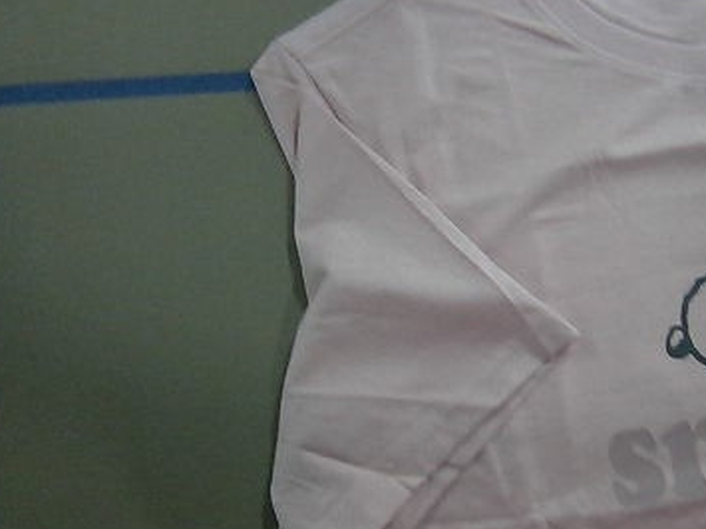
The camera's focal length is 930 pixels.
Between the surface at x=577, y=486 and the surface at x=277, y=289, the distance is 170 mm.
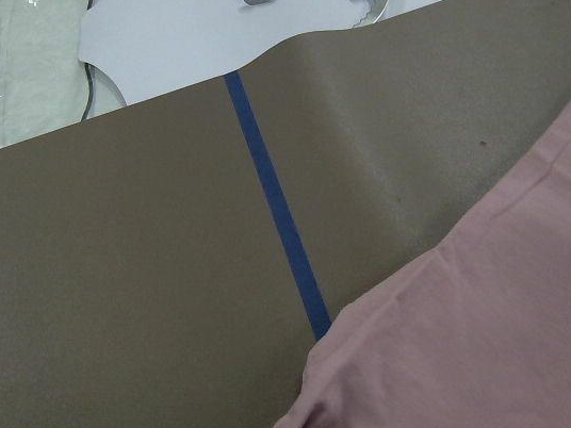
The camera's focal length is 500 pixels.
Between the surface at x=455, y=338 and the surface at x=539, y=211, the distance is 83 mm.
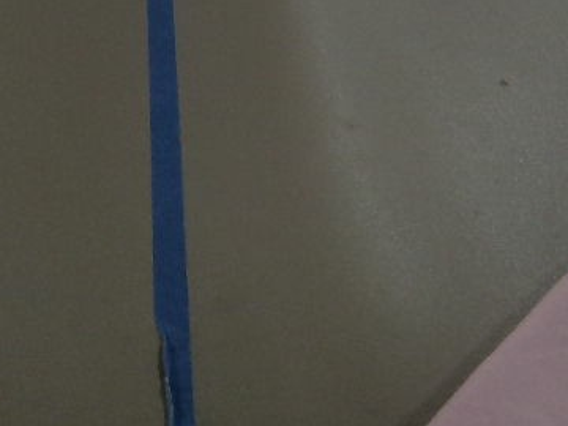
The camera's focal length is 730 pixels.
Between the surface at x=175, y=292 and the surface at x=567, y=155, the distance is 137 mm.
